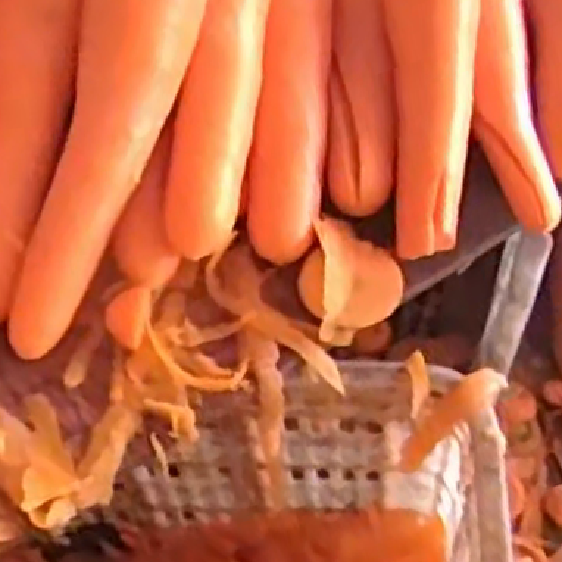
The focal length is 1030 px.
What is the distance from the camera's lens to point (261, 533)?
72.9cm

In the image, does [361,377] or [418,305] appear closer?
[361,377]

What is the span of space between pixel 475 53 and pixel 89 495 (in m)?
0.31

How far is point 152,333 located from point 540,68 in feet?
0.88

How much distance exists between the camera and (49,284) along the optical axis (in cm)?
51.0

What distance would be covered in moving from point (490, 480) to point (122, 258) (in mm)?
219

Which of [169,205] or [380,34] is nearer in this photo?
[169,205]

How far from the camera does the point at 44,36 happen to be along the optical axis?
511 millimetres

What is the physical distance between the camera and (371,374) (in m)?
0.57

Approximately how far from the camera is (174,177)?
20.48 inches

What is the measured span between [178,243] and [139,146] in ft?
0.17

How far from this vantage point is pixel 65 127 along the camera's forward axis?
20.26 inches

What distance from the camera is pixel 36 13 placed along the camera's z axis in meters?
0.51

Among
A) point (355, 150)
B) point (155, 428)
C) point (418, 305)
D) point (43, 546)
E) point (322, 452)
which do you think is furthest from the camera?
point (418, 305)

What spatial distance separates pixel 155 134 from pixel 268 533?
33.3 cm

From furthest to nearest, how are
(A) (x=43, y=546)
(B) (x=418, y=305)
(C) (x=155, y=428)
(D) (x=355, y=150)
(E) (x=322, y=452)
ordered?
(B) (x=418, y=305), (A) (x=43, y=546), (E) (x=322, y=452), (D) (x=355, y=150), (C) (x=155, y=428)

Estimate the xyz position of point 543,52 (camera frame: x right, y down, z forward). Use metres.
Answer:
(0.153, -0.134, 0.592)

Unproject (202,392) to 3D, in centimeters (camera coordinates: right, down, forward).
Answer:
(-3.8, 5.4, 50.6)

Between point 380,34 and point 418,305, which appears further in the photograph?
point 418,305

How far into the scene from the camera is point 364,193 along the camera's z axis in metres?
0.54

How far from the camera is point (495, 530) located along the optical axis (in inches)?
20.34

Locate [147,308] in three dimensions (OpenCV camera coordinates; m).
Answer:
(-0.066, 0.013, 0.523)

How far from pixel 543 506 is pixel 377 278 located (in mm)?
381
